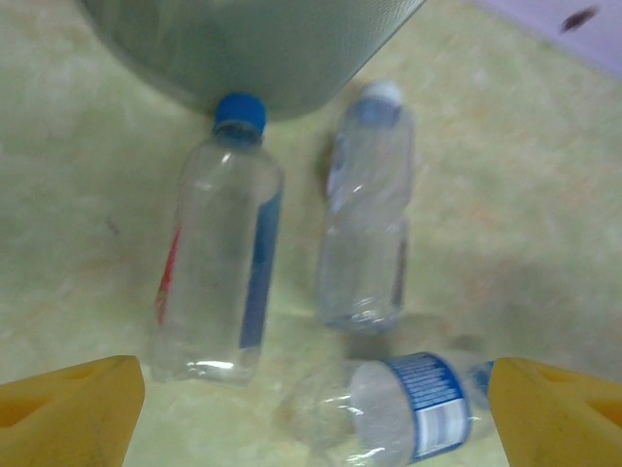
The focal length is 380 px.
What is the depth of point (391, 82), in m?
0.35
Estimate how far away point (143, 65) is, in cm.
23.1
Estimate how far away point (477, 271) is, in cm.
32.8
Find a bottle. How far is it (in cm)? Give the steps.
Location: (212, 296)
Endpoints: (174, 233), (274, 247)
Apparent size = √((274 − 174)² + (247 − 233)²) = 101 px
Actual size ≈ 5.0 cm
Depth = focal length × actual size ÷ apparent size = 380 × 5.0 ÷ 101 = 18.8 cm
